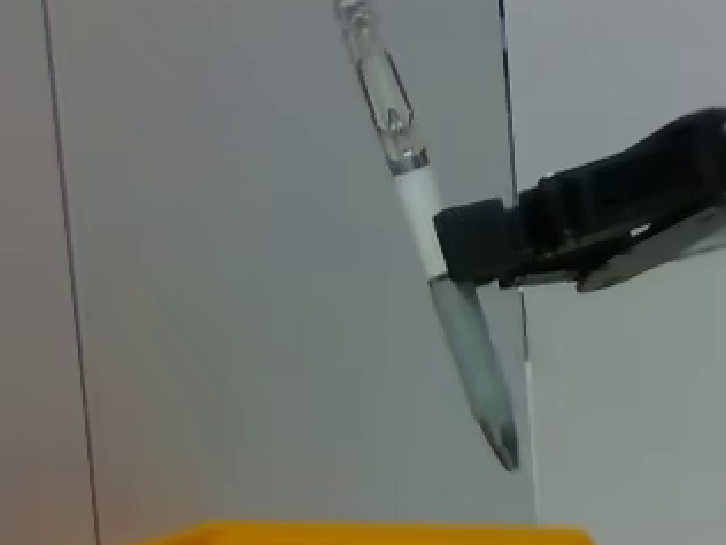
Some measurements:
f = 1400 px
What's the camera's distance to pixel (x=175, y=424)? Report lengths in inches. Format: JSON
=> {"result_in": 24}
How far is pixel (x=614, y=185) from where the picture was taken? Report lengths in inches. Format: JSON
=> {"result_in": 16}
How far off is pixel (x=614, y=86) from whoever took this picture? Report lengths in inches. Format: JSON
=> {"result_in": 34}
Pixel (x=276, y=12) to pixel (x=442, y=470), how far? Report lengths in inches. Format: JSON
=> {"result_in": 11}
